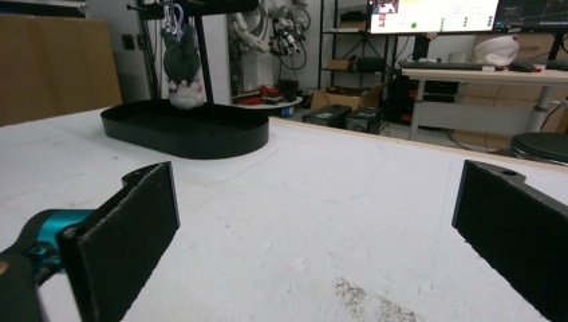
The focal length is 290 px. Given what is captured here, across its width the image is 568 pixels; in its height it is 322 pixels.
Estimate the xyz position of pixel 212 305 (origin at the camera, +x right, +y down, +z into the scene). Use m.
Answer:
(-0.041, 0.083, 0.167)

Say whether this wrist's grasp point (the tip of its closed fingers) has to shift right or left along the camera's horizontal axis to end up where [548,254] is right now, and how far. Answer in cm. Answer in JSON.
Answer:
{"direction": "right", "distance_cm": 4.8}

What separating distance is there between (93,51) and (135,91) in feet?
1.582

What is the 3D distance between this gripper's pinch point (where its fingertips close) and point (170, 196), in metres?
0.050

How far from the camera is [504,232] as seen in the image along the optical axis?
0.240ft

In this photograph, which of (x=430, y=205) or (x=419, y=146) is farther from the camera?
(x=419, y=146)

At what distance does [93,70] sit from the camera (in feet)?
5.787

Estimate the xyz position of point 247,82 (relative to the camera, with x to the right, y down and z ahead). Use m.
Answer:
(-0.407, -0.853, 3.198)

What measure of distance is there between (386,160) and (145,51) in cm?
210.7

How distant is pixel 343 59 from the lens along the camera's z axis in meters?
3.011

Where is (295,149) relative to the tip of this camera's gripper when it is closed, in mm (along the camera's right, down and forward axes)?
(6, -21, 282)

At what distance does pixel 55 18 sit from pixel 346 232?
79.86 inches

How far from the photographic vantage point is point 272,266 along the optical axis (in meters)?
0.194

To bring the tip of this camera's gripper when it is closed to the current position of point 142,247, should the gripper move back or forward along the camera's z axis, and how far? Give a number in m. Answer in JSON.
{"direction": "back", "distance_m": 0.042}

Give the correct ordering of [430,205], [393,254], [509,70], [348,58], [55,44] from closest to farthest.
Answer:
[393,254], [430,205], [509,70], [55,44], [348,58]

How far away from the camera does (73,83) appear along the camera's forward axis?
1.693 metres

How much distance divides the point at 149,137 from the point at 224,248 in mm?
242

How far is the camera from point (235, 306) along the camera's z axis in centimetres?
16.6

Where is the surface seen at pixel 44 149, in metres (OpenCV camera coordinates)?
(-0.331, -0.015, 0.399)

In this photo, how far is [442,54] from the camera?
265.5 centimetres

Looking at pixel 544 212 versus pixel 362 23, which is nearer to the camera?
pixel 544 212

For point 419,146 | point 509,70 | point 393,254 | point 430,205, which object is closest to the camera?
point 393,254

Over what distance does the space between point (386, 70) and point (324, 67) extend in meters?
0.634

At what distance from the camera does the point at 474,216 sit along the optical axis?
0.082 m

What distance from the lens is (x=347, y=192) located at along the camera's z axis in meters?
0.286

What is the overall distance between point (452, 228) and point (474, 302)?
74 millimetres

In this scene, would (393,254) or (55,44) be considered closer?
(393,254)
